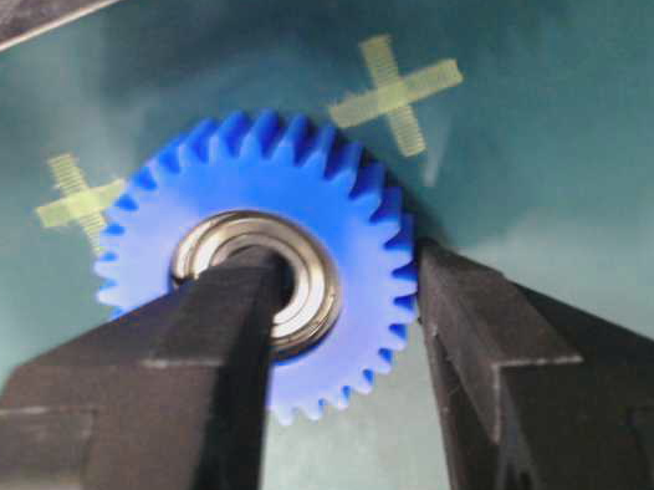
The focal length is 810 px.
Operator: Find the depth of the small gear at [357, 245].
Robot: Its depth is about 0.168 meters.
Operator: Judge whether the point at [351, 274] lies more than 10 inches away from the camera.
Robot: no
